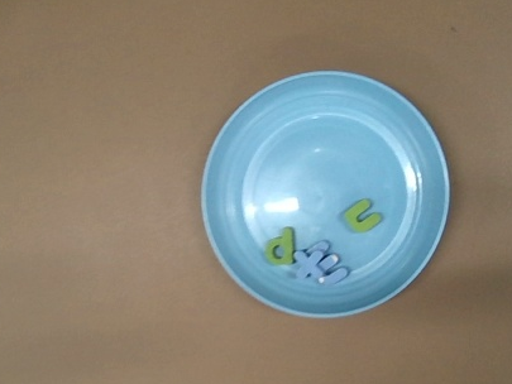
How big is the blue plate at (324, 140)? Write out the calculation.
Actual size ≈ 19.8 cm
Opposite edges: (202, 194), (448, 194)
Size in pixels = 448 - 202 = 246 px
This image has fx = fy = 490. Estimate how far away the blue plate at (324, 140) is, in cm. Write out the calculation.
Distance = focal length × actual size / size in pixels = 490 × 19.8 / 246 = 39.4 cm
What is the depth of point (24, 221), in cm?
48.9
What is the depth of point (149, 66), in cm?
44.7
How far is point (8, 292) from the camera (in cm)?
50.0
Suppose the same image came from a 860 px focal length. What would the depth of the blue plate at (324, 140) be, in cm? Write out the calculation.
Distance = focal length × actual size / size in pixels = 860 × 19.8 / 246 = 69.2 cm
